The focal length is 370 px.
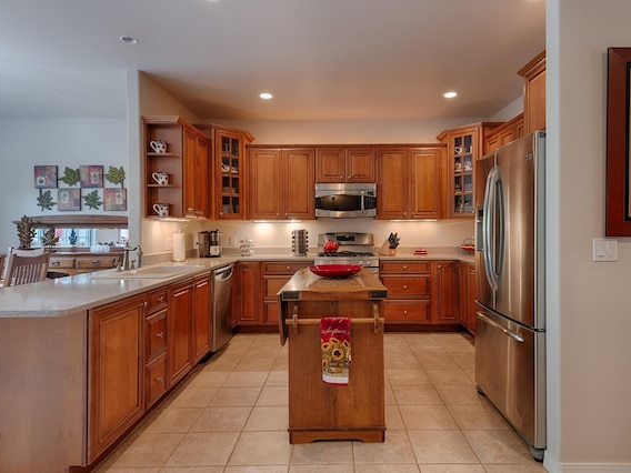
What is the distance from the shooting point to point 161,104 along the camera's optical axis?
410cm

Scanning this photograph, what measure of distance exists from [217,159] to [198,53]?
1500 mm

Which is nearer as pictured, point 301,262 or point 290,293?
point 290,293

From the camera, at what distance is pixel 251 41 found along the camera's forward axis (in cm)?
306

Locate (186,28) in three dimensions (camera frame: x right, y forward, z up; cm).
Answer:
(-99, 289, 160)

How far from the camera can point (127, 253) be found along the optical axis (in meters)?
3.14

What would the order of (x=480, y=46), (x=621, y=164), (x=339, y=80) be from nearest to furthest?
(x=621, y=164)
(x=480, y=46)
(x=339, y=80)

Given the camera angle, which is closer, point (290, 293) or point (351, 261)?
point (290, 293)

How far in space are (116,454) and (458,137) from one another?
15.3 feet

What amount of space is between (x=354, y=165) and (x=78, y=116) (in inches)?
155

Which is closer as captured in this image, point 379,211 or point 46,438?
point 46,438

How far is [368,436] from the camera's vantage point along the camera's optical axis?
2204mm

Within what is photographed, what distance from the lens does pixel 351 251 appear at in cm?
505

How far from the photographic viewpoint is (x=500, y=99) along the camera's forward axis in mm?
4379

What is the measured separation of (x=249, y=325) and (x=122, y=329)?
2.61 metres

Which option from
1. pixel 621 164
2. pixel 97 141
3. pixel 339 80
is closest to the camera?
pixel 621 164

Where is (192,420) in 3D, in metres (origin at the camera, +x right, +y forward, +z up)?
(-0.83, 2.54, -1.25)

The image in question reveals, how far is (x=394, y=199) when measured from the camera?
4887 mm

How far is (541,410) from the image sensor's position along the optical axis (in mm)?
1968

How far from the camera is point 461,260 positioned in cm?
442

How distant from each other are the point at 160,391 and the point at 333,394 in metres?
1.30

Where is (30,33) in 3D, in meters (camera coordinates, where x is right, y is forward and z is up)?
(-2.25, 3.02, 1.61)

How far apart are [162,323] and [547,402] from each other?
2495 mm
